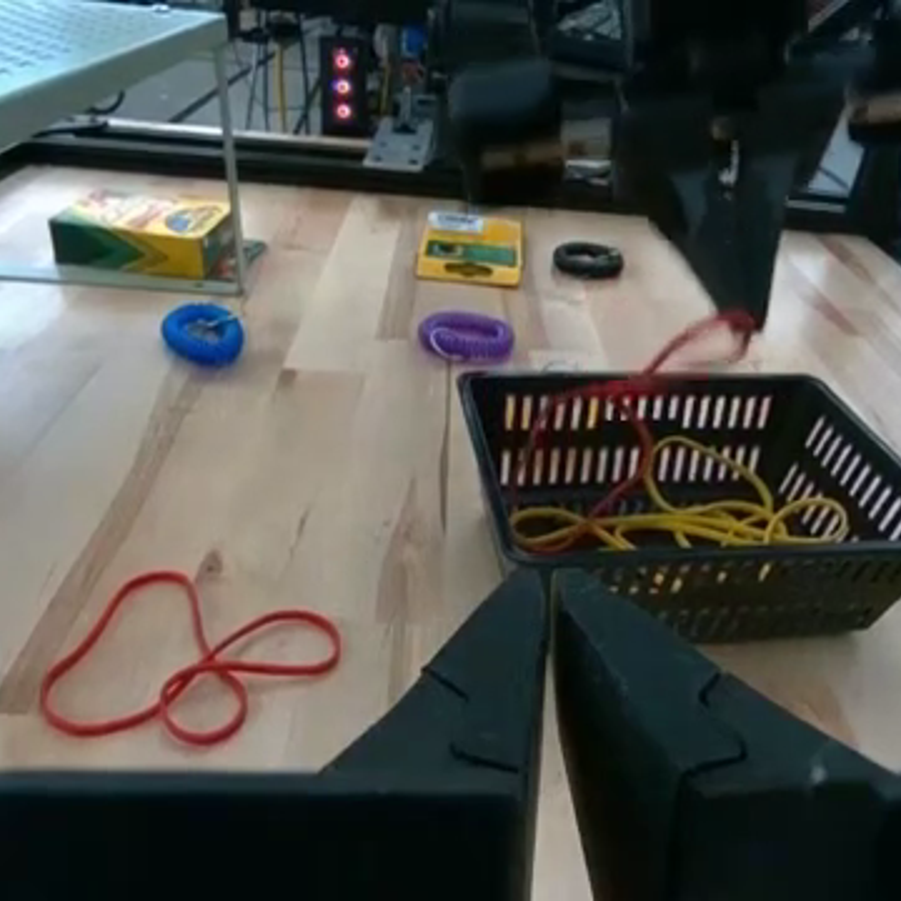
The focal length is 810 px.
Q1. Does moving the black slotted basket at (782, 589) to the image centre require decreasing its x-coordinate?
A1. yes

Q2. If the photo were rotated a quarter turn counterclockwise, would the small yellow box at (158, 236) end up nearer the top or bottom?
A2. bottom

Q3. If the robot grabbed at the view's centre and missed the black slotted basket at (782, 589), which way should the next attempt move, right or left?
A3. right

